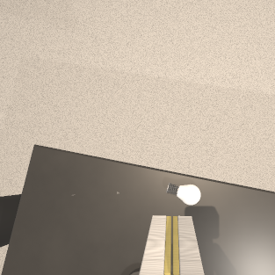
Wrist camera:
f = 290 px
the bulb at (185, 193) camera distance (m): 0.30
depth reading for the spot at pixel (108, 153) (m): 1.30
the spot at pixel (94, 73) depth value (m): 1.36
